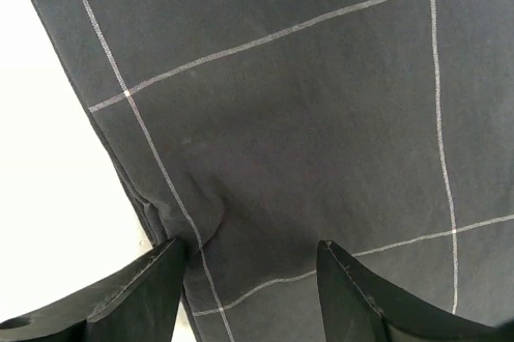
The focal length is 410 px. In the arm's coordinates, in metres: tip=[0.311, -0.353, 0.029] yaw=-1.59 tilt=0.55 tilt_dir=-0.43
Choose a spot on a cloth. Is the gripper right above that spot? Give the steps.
Cloth: at (332, 101)
Spot straight below the gripper: (250, 246)
Offset right in the image ≈ 0.026 m
Offset up in the image ≈ 0.053 m
Image right, in the arm's axes = (cos(yaw), sin(yaw)) = (cos(-1.59), sin(-1.59)) = (-0.019, -1.000)
Image up, in the arm's axes = (-sin(yaw), cos(yaw)) = (1.000, -0.019)
Move = offset right × image right + offset up × image up = 0.026 × (-0.019, -1.000) + 0.053 × (1.000, -0.019) = (0.053, -0.027) m
Goal = tip + move = (0.311, -0.353) + (0.053, -0.027) = (0.364, -0.380) m
Length of the move = √(0.053² + (-0.027)²) = 0.059 m
Lined up (within 0.02 m)? 0.059 ≥ 0.02, so no
